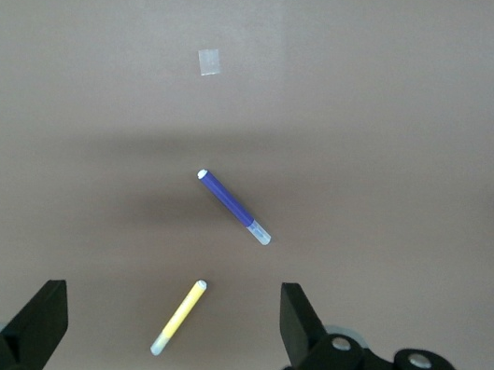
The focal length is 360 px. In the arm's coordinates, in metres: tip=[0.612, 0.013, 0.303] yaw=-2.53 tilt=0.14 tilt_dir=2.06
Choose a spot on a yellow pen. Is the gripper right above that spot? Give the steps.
Yellow pen: at (191, 298)
Spot straight below the gripper: (193, 148)
Error right in the image ~ -0.007 m
Error up in the image ~ -0.210 m
Image right, in the arm's axes = (cos(yaw), sin(yaw)) = (cos(-2.53), sin(-2.53)) = (-0.819, -0.574)
Image up, in the arm's axes = (-sin(yaw), cos(yaw)) = (0.574, -0.819)
Move = error right * image right + error up * image up = -0.007 * (-0.819, -0.574) + (-0.210) * (0.574, -0.819) = (-0.115, 0.176) m
New position = tip + move = (0.612, 0.013) + (-0.115, 0.176) = (0.497, 0.189) m
Length of the move = sqrt((-0.115)**2 + 0.176**2) = 0.210 m
Lined up (within 0.02 m)? 0.210 >= 0.02, so no
